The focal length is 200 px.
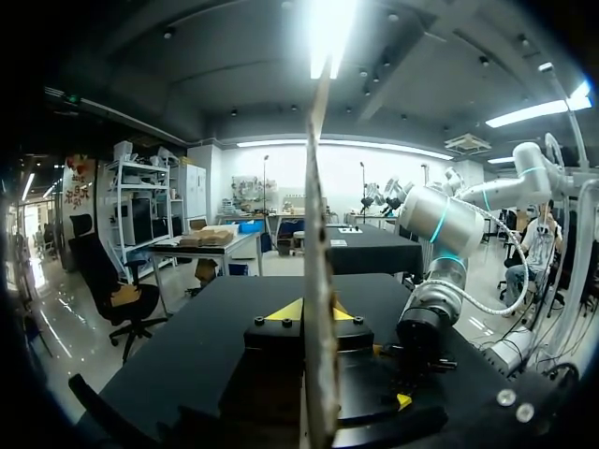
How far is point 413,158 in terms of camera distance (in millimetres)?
4738

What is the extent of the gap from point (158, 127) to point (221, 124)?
176.1 cm

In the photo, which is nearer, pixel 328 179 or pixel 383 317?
pixel 383 317

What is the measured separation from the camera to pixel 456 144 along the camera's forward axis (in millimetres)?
3020

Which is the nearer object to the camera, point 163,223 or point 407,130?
point 163,223

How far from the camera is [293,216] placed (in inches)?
169.50

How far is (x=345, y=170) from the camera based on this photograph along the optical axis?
184.97 inches

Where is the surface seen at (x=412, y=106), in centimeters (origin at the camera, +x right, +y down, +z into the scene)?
(224.6, -270.3, 318.6)

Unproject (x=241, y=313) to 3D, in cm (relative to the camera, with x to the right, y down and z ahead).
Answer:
(-17.6, 21.8, 46.4)

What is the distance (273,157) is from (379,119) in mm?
2823

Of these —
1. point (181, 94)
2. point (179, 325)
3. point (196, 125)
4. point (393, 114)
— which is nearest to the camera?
point (179, 325)

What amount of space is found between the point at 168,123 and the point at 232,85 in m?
1.403

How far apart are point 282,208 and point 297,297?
13.913 ft

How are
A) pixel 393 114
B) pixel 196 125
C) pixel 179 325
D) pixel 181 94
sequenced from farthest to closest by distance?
pixel 393 114, pixel 196 125, pixel 181 94, pixel 179 325

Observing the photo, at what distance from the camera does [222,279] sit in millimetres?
696

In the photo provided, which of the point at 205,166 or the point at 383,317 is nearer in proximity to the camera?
the point at 383,317

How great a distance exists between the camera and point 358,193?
15.587ft

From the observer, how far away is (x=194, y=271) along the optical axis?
8.717 ft

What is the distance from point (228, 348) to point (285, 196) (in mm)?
4511

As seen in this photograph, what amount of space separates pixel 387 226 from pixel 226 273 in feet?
11.994

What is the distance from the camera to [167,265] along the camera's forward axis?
2820mm

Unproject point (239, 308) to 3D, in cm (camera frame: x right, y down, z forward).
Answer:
(-19.2, 21.5, 49.5)

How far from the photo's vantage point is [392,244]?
47.53 inches
